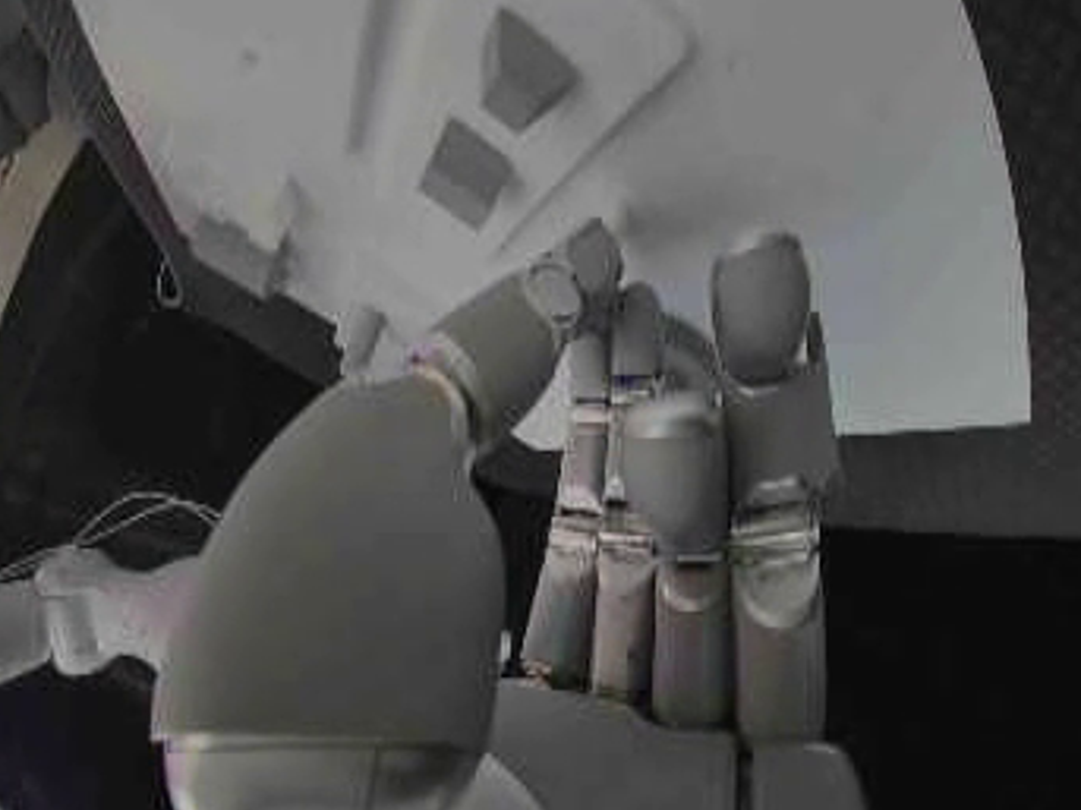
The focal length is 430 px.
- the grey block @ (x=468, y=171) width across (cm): 2.1
